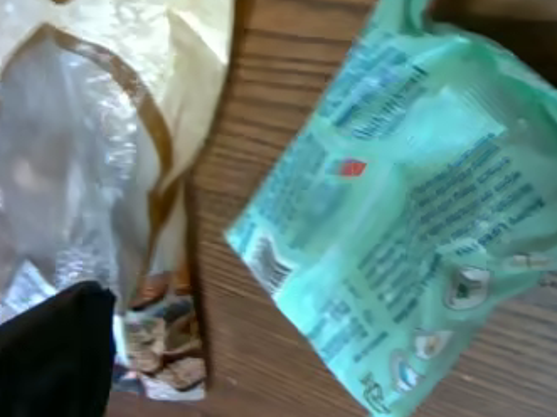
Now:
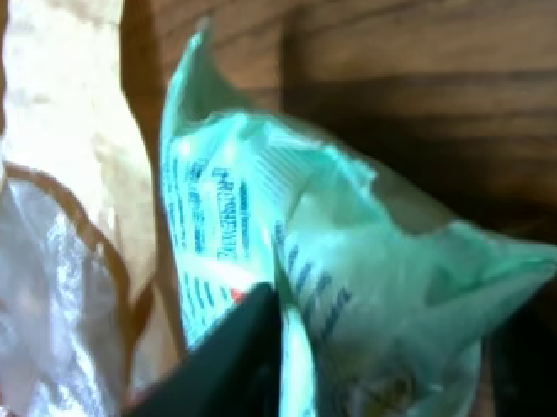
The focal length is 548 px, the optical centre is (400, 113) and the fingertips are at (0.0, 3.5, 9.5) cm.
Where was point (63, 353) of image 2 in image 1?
[74, 234]
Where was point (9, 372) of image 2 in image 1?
out of view
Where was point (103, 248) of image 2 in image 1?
[160, 134]
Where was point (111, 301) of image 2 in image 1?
[149, 187]
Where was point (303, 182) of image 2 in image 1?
[520, 110]
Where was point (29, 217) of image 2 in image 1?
[78, 92]
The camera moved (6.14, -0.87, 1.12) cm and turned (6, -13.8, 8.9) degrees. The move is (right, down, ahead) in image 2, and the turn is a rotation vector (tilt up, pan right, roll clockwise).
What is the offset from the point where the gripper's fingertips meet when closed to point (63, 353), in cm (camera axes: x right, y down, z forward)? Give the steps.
Match in image 1: (74, 234)
Lens distortion: small
Without the rotation = (74, 234) rotated by (-6, 13.8, -8.9) degrees = (250, 317)
Shift in x = 250 − 63 = 187 px
Pixels from centre = 250 − 400 = -150 px
Depth = (focal length × move right − pixels from centre × move ahead) / shift = (548 × 6.14 − (-150) × 1.12) / 187 = (3364.72 − (-168)) / 187 = 3532.72 / 187 = 18.9 cm
Right of the camera ≈ -11.8 cm
Down from the camera ≈ 8.4 cm
From the fingertips = (right, down, depth) − fingertips = (-11.8, 8.4, 18.9) − (0.0, 3.5, 9.5) = (-11.8, 4.9, 9.4) cm
Between the fingers? no
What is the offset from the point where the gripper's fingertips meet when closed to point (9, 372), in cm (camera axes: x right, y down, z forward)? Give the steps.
Match in image 1: out of view, so can't triangulate
Depth by eye ≈ 22.3 cm
Right of the camera ≈ -16.2 cm
Down from the camera ≈ 10.7 cm
From the fingertips = (right, down, depth) − fingertips = (-16.2, 10.7, 22.3) − (0.0, 3.5, 9.5) = (-16.2, 7.2, 12.8) cm
Between the fingers? no
